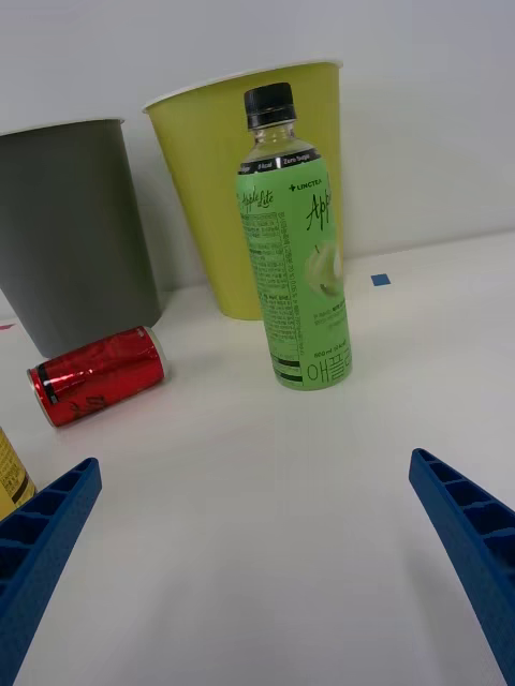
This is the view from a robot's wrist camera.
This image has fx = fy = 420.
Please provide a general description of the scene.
A green bottle stands upright on a white surface, with a red can lying on its side to the left. Behind them are a dark grey bin and a yellow-green bin, and part of a yellow object is visible at the left edge. Two blue gripper fingers extend into view from the lower left and lower right.
What's the distance to point [237, 21] from the camera position?
474 millimetres
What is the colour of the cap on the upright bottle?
The cap is black.
Depth reading at the green bottle at [296, 264]?
276 millimetres
How far does the light green bin at [204, 161] lie from the point of view of this shot?
387 millimetres
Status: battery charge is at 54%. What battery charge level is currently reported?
The reported battery charge level is 54%.
I want to know how far the gray bin at [74, 232] is from the camera.
416 millimetres
